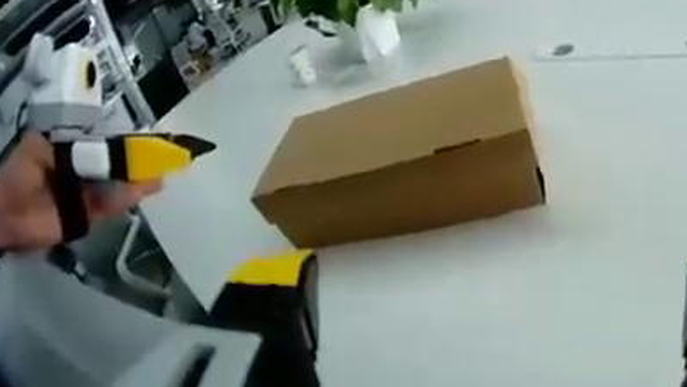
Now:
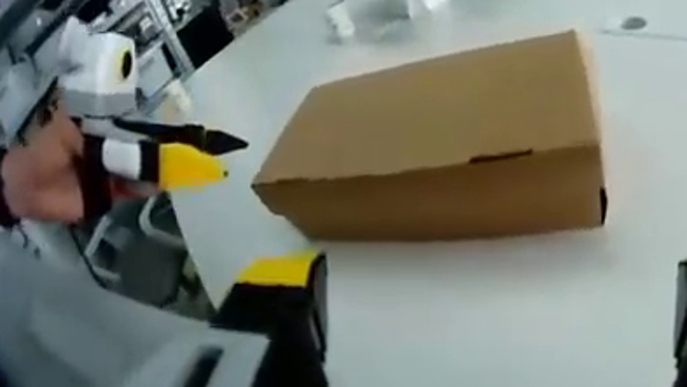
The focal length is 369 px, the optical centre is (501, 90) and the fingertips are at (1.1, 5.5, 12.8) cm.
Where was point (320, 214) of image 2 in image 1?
[311, 218]
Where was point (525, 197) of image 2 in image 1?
[477, 183]
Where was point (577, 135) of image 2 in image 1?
[514, 126]
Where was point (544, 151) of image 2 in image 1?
[489, 139]
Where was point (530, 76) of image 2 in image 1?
[475, 91]
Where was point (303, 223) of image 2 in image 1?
[292, 231]
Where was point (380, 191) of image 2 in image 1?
[362, 190]
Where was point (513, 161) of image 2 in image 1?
[466, 150]
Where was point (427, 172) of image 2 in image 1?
[401, 165]
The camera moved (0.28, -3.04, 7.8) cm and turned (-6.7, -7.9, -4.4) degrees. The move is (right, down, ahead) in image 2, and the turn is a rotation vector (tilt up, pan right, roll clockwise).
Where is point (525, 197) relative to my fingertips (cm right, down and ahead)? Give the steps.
In image 1: (477, 183)
Lens distortion: small
Without the rotation = (477, 183) rotated by (6.7, 7.9, 4.4) degrees = (523, 138)
Parallax in y = 138 − 197 = -59 px
Pixels from centre = 138 − 90 = 48 px
Depth = (focal length × move down − pixels from centre × move ahead) / parallax = (369 × (-3.04) − 48 × 7.8) / (-59) = (-1121.76 − 374.4) / (-59) = -1496.16 / (-59) = 25.4 cm
Right of the camera ≈ 1.7 cm
Down from the camera ≈ 7.5 cm
Offset = (right, down, depth) − fingertips = (1.7, 7.5, 25.4) − (1.1, 5.5, 12.8) = (0.6, 2.0, 12.6) cm
Is that point where the fingertips would close? no
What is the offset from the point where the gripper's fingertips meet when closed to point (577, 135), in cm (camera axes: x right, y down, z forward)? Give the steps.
In image 1: (514, 126)
Lens distortion: small
Without the rotation = (514, 126) rotated by (6.7, 7.9, 4.4) degrees = (564, 86)
Parallax in y = 86 − 135 = -49 px
Pixels from centre = 86 − 90 = -4 px
Depth = (focal length × move down − pixels from centre × move ahead) / parallax = (369 × (-3.04) − (-4) × 7.8) / (-49) = (-1121.76 − (-31.2)) / (-49) = -1090.56 / (-49) = 22.3 cm
Right of the camera ≈ 4.7 cm
Down from the camera ≈ 2.8 cm
Offset = (right, down, depth) − fingertips = (4.7, 2.8, 22.3) − (1.1, 5.5, 12.8) = (3.6, -2.7, 9.5) cm
Is that point where the fingertips would close? no
